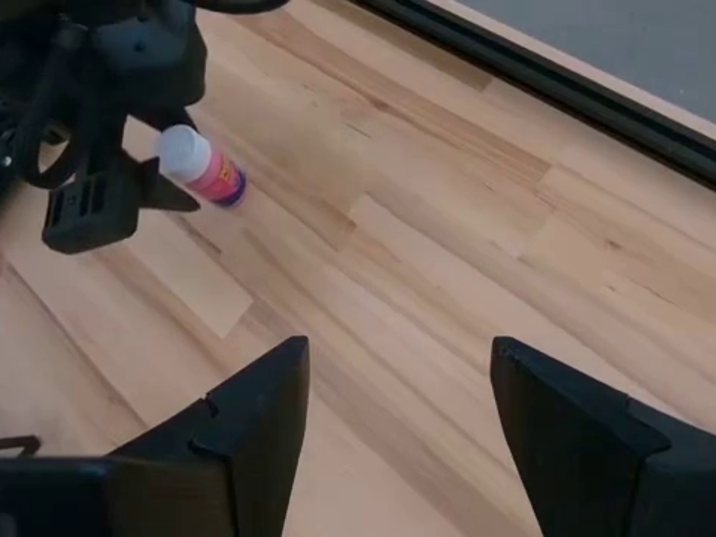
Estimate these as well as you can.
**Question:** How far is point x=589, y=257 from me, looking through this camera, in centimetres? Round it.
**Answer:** Approximately 33 centimetres

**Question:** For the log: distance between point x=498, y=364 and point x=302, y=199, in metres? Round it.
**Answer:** Approximately 0.32 metres

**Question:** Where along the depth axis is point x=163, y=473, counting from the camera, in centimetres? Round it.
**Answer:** Approximately 4 centimetres

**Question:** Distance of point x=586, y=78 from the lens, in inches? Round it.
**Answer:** Approximately 13 inches

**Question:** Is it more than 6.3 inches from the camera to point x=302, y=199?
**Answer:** Yes

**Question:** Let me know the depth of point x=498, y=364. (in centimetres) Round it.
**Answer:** Approximately 10 centimetres

